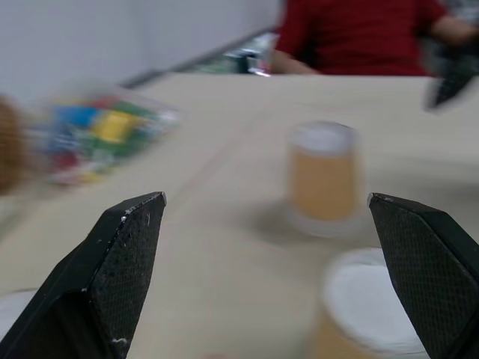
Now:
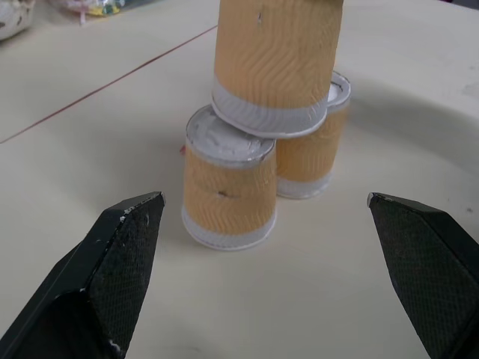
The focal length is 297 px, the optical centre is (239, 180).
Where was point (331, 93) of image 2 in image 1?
hidden
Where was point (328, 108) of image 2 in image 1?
hidden
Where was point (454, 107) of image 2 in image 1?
out of view
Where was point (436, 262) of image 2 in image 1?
on the gripper
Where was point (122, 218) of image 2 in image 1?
on the gripper
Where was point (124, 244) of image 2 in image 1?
on the gripper
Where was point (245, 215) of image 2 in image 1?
out of view
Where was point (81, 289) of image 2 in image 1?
on the gripper
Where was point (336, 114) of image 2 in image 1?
hidden
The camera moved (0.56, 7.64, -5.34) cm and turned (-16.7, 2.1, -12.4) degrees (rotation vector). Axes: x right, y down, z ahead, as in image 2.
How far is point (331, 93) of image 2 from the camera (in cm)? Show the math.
Match in image 1: hidden, so can't triangulate
Estimated depth ≈ 20.2 cm
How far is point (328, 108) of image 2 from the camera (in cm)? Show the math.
Match in image 1: hidden, so can't triangulate
Estimated depth ≈ 19.3 cm
